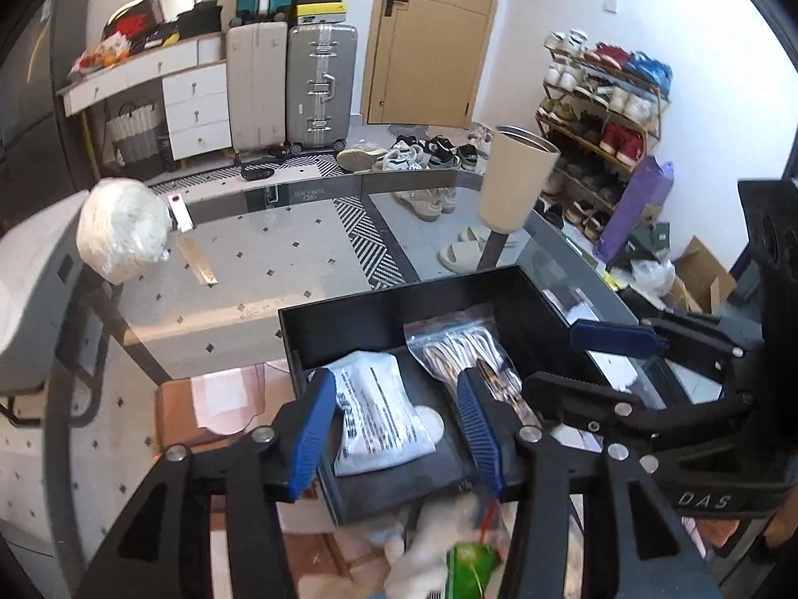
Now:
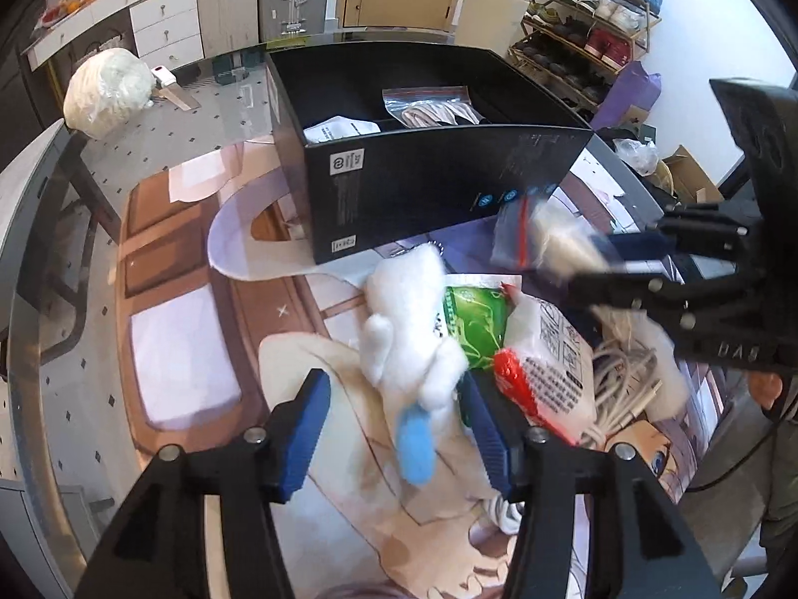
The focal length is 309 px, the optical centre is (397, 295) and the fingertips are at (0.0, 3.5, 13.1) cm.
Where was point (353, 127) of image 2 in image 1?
[372, 375]
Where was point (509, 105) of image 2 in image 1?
[531, 324]
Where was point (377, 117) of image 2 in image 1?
[398, 345]
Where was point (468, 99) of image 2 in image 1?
[491, 319]
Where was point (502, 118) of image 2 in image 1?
[524, 343]
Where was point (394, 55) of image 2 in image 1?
[417, 286]
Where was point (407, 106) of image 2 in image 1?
[428, 343]
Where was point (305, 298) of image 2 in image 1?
[333, 550]
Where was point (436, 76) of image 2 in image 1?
[460, 300]
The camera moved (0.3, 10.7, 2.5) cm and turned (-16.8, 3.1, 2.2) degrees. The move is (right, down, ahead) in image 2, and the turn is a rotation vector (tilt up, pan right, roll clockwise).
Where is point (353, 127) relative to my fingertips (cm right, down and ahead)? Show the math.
Same point in image 1: (372, 375)
Lens distortion: too large to triangulate
Depth by eye ≈ 18.5 cm
Right of the camera ≈ -3.0 cm
Down from the camera ≈ -11.3 cm
Offset = (right, down, depth) - fingertips = (-3.0, -11.3, 18.5) - (0.0, 3.5, 13.1) = (-3.0, -14.8, 5.4) cm
Between the fingers? no
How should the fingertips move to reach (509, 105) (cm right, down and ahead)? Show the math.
Same point in image 1: (531, 324)
Lens distortion: too large to triangulate
Depth by eye ≈ 19.2 cm
Right of the camera ≈ 8.6 cm
Down from the camera ≈ -14.5 cm
Offset = (right, down, depth) - fingertips = (8.6, -14.5, 19.2) - (0.0, 3.5, 13.1) = (8.6, -18.0, 6.1) cm
Between the fingers? no
